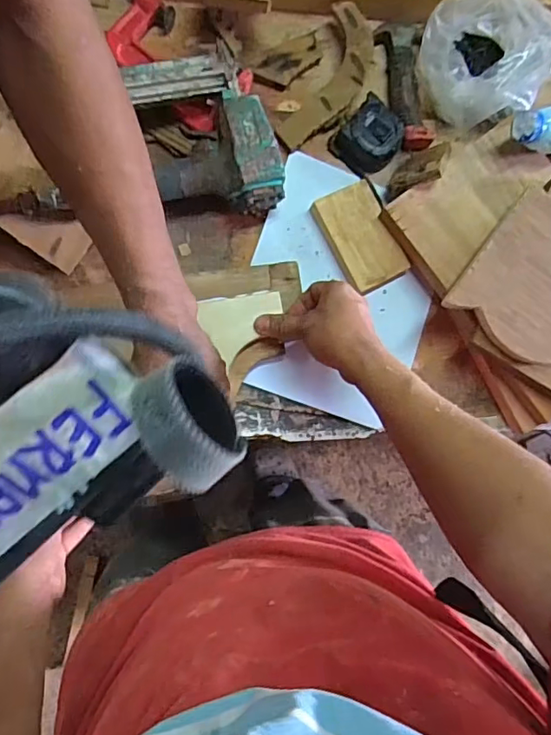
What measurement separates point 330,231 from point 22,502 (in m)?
0.557

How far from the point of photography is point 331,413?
62.4cm

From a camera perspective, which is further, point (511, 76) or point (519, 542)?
point (511, 76)

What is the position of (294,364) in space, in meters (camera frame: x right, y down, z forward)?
(0.022, -0.003, 0.622)

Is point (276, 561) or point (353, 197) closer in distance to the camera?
point (276, 561)

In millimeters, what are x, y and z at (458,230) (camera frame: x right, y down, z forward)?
(209, -156, 635)

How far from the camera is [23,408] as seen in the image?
109mm

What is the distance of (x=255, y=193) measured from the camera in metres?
0.582

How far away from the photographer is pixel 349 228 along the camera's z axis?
63.9 centimetres

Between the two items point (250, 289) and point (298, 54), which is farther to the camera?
point (298, 54)

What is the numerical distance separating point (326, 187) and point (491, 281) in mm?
217

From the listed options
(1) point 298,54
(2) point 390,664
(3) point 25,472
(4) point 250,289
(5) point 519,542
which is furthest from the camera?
(1) point 298,54

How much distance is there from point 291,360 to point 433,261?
19.3 centimetres

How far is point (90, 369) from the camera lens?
0.366ft

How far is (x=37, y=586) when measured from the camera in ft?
1.493

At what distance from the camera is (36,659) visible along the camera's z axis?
0.429 metres

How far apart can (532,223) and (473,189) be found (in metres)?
0.082

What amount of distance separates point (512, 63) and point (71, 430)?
68.4 centimetres

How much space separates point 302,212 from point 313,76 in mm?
165

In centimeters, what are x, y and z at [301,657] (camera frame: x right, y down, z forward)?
(1.3, 14.7, 27.5)

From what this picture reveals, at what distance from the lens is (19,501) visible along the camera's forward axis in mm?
116

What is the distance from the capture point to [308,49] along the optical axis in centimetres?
66.3

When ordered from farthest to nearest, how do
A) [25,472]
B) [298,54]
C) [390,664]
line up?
[298,54] > [390,664] > [25,472]
